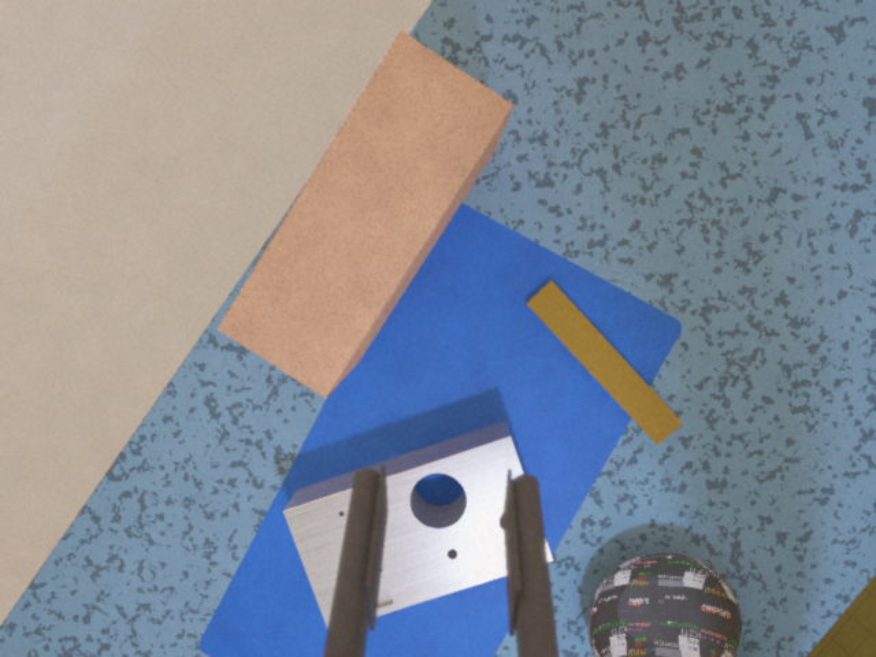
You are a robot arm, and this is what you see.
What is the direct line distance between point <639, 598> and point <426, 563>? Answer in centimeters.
21.4 cm
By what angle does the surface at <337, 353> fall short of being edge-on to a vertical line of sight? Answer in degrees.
90 degrees
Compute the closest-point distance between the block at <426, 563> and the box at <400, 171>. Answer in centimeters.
9.5 cm
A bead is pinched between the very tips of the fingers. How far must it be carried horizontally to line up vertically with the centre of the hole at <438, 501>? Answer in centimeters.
16.1 cm
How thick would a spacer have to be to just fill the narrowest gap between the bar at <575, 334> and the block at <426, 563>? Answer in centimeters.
8.7 cm
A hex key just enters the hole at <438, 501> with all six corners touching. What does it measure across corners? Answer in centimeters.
4.9 cm
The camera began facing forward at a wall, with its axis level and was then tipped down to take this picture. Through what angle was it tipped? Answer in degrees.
84 degrees
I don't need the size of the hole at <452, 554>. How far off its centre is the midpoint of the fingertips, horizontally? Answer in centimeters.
20.8 cm
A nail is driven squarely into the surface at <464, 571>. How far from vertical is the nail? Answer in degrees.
0 degrees
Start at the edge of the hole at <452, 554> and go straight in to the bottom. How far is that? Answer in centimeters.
1.7 cm
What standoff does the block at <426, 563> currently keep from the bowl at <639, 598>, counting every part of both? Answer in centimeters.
5.8 cm
